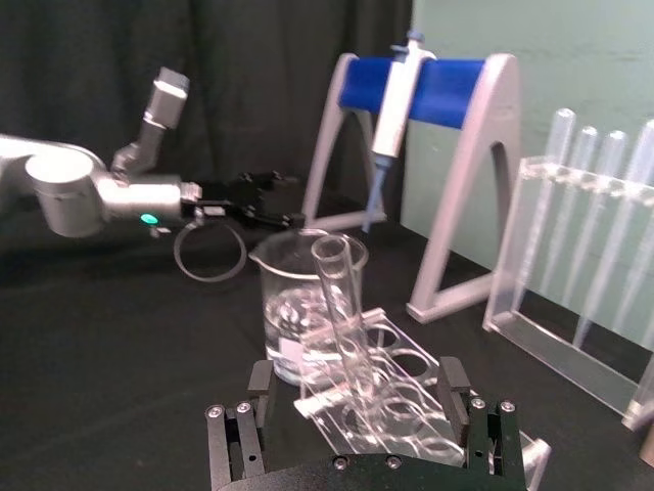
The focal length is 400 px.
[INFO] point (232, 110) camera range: 0.87 m
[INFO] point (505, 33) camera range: 0.77 m
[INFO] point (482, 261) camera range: 0.95 m
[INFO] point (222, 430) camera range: 0.13 m
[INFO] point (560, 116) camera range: 0.35 m
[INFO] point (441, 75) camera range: 0.43 m
